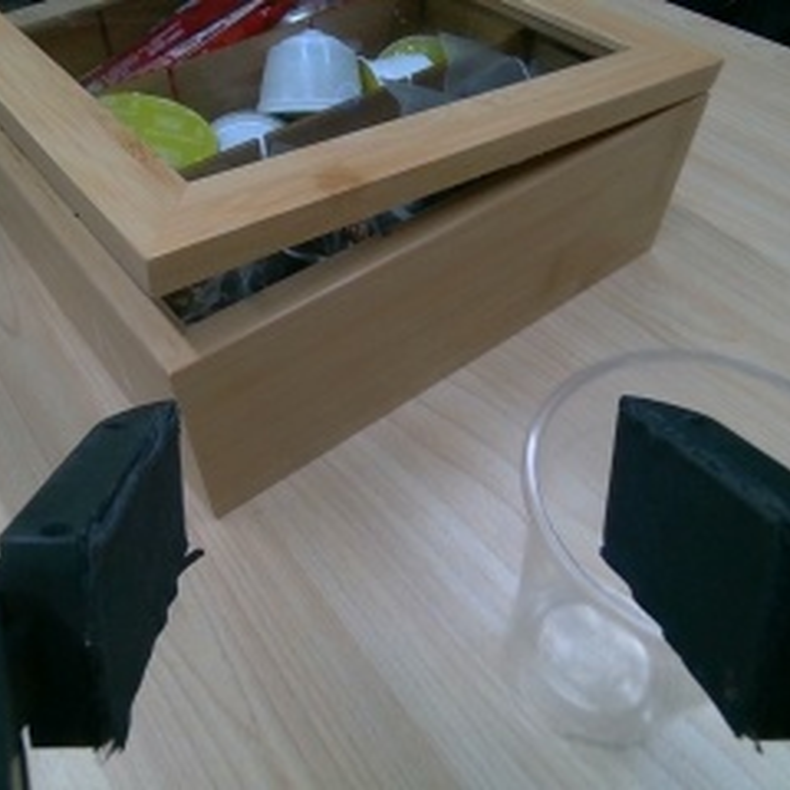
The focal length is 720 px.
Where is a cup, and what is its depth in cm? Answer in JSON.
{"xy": [314, 64], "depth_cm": 29.1}
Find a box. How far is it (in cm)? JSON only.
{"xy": [548, 159], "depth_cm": 23.9}
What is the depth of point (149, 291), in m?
0.168
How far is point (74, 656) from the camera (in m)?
0.067
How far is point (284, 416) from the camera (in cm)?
22.6
